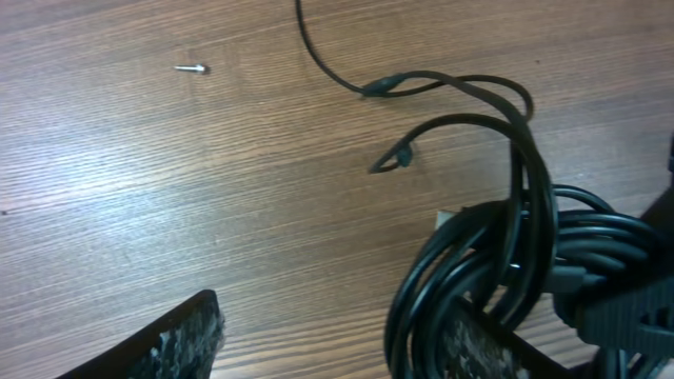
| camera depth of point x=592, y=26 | 29 centimeters. |
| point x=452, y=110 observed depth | 27 centimeters. |
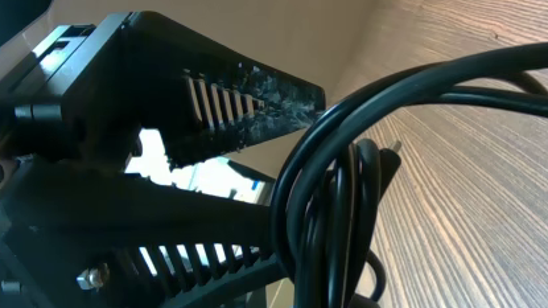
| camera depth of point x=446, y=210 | 33 centimeters. |
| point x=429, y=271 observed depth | 32 centimeters. |
